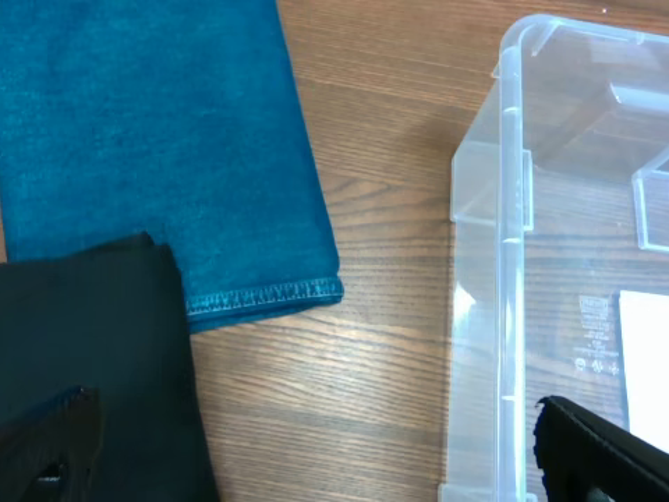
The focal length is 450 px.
line length point (103, 207) to point (325, 420) (millimetres): 219
line length point (457, 46) to point (75, 276) (millimetres): 391
line length point (410, 28) to point (586, 120) (millimetres): 189
point (586, 120)-to-point (457, 46) depth gap (millimetres): 91
farther from lens, point (410, 28) or point (103, 207): point (410, 28)
